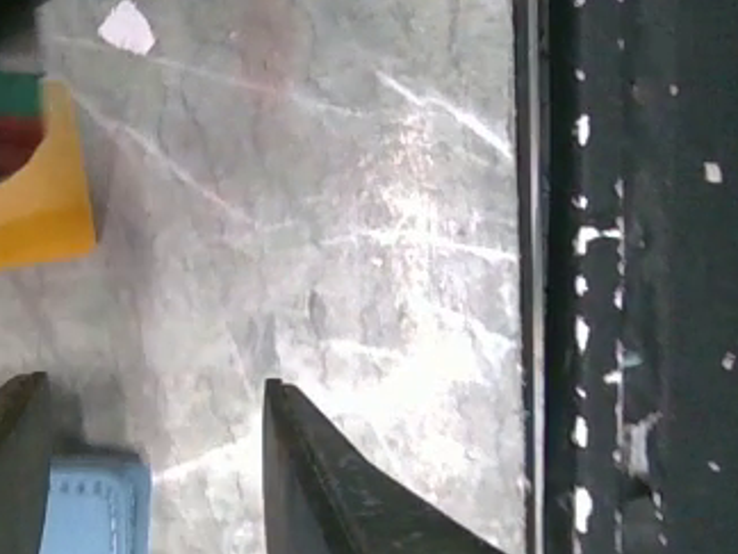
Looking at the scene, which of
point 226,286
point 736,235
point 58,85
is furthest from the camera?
point 736,235

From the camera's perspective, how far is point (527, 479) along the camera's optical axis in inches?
8.69

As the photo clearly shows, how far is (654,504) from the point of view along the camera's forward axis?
22.9 centimetres

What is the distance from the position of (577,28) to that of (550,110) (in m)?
0.016

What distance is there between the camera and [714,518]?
0.765 ft

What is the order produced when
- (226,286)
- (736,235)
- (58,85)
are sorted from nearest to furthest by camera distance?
(58,85) → (226,286) → (736,235)

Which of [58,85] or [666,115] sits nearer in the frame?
[58,85]

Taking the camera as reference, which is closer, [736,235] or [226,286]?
[226,286]

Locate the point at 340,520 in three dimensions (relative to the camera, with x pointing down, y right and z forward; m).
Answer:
(0.022, -0.003, 0.091)

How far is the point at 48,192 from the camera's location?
163 mm

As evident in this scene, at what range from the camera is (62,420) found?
0.189 m

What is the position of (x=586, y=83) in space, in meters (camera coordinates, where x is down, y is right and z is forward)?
(-0.037, 0.041, 0.201)

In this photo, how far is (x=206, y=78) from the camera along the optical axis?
0.180 meters

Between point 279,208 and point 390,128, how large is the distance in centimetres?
2.6

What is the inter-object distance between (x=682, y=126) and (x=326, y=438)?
0.122 metres

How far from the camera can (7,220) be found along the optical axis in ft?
0.535

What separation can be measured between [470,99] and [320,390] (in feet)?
0.212

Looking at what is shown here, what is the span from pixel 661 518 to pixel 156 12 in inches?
6.07

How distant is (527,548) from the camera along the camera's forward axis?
22.5 centimetres

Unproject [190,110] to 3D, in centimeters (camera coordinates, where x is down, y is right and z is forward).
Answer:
(-3.1, -3.4, 18.1)

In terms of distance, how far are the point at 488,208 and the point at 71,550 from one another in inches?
4.14

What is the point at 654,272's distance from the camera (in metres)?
0.214
